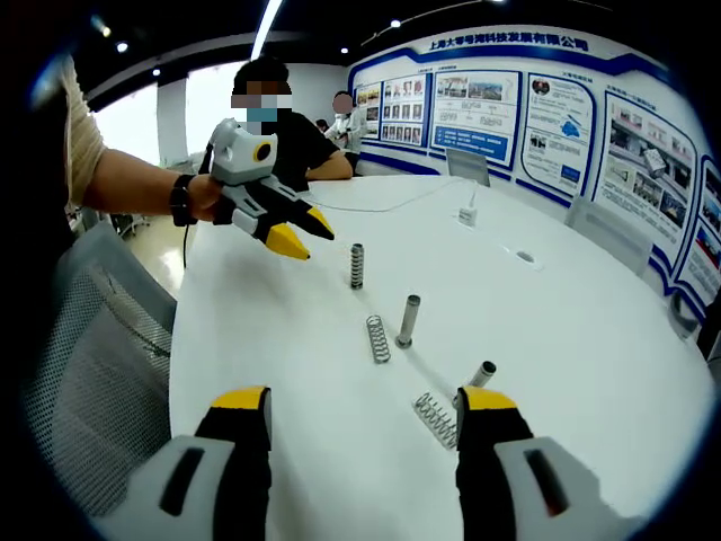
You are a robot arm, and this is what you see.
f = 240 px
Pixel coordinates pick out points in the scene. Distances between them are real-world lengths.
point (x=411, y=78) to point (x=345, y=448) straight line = 3.602 m.
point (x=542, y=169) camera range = 1.465 m.
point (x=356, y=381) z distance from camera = 0.191 m.
